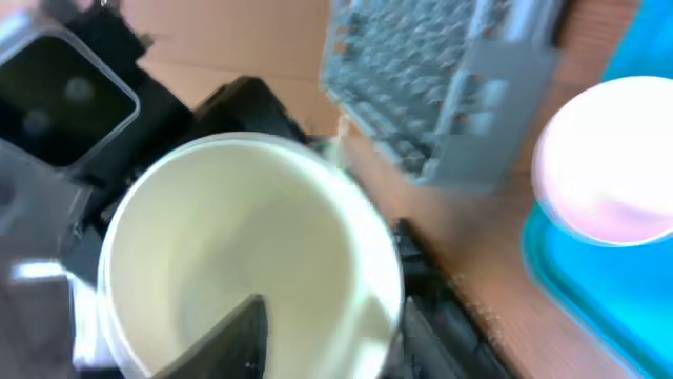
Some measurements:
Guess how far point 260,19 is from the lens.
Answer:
83 centimeters
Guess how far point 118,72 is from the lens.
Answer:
13 centimeters
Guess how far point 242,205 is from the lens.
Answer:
11 centimeters
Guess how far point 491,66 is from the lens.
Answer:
33 centimeters
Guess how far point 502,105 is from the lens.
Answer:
35 centimeters
